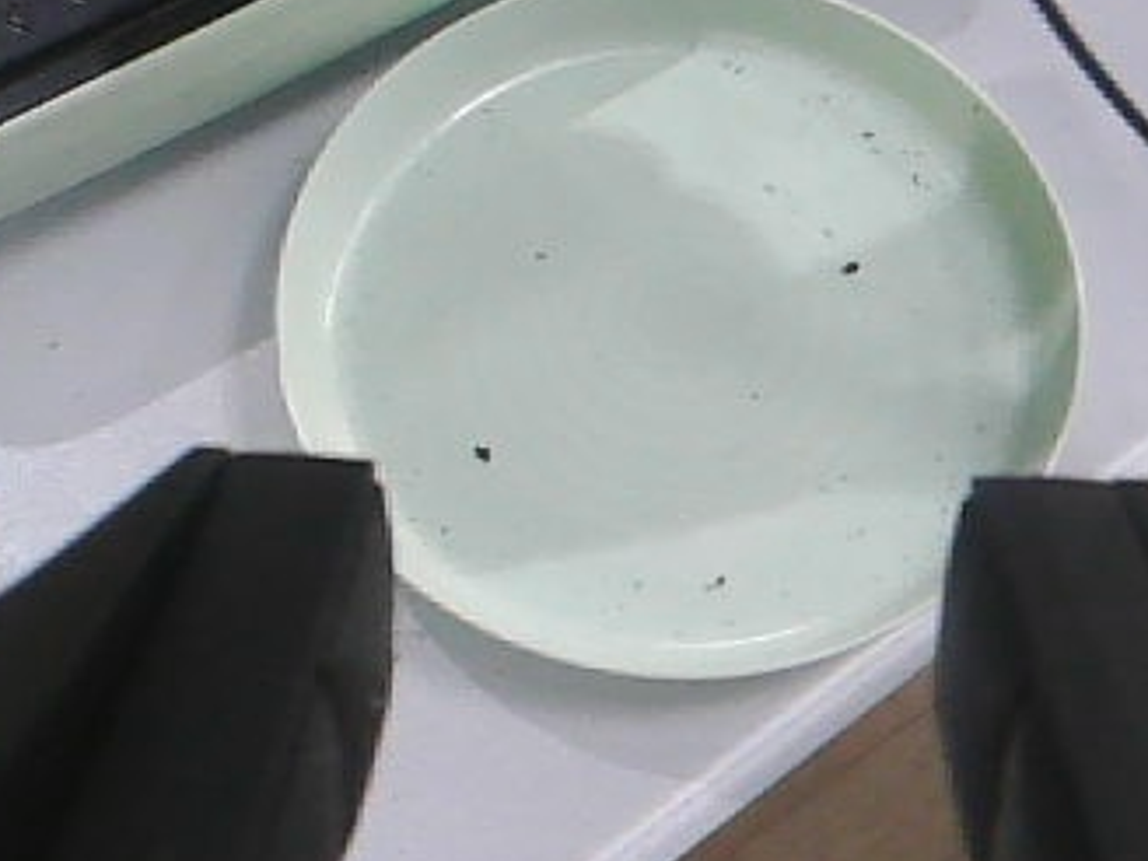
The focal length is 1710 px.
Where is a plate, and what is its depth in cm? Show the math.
Location: (673, 292)
Edge pixels: (278, 325), (1076, 325)
Size in pixels = 1076 - 278 = 798 px
True size ≈ 18.3 cm
Depth = focal length · true size / size in pixels = 1710 · 18.3 / 798 = 39.2 cm
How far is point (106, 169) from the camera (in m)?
0.400
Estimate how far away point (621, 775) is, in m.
0.356
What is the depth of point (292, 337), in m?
0.385
